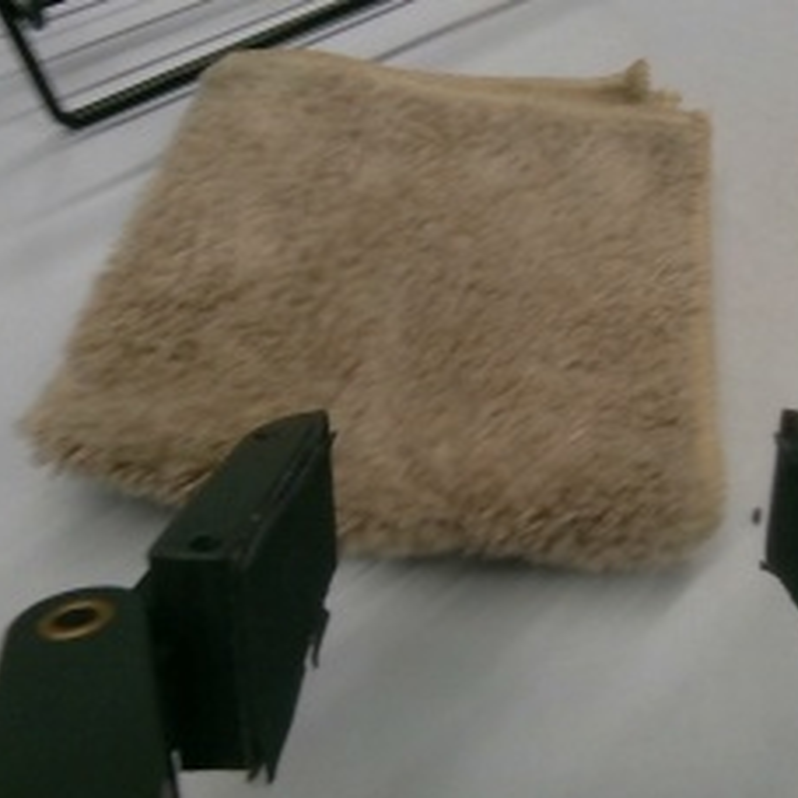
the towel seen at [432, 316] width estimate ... 12.9 cm.
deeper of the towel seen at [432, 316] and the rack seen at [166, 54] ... The rack.
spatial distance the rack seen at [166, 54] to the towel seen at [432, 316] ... 13.6 cm.
